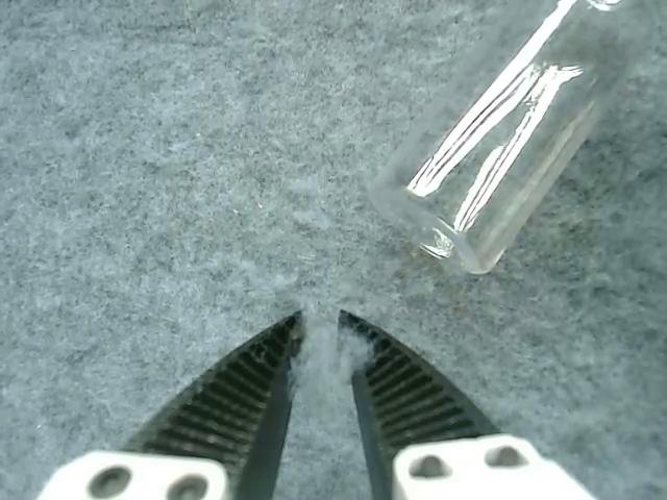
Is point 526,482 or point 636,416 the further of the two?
point 636,416

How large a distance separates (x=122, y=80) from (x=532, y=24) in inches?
6.21

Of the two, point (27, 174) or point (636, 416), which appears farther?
point (27, 174)

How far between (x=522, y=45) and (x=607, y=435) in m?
0.128

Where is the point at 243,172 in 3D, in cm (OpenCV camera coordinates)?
(-3.3, -2.8, 17.3)

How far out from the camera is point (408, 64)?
6.71 inches

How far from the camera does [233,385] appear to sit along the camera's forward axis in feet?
0.331

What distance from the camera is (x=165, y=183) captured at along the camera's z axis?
0.583ft

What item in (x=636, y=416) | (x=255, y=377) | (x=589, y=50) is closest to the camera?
(x=255, y=377)

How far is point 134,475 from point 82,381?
0.112 meters

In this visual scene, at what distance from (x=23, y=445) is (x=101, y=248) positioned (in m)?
0.074

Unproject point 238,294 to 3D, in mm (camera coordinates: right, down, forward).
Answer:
(-33, 16, 162)

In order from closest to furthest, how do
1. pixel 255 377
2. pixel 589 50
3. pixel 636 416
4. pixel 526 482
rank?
pixel 526 482 < pixel 255 377 < pixel 636 416 < pixel 589 50

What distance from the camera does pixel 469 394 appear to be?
14.3 centimetres

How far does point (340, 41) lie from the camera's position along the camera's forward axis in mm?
178

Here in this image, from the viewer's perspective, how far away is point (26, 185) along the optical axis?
0.618 feet

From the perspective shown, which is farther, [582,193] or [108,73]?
[108,73]

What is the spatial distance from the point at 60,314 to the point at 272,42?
12.9cm

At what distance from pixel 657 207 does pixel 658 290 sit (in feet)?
0.084

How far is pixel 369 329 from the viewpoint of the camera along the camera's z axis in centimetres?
12.3

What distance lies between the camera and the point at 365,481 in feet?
0.466

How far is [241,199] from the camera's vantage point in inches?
6.72

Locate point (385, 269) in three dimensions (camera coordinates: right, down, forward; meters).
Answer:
(0.017, 0.007, 0.156)
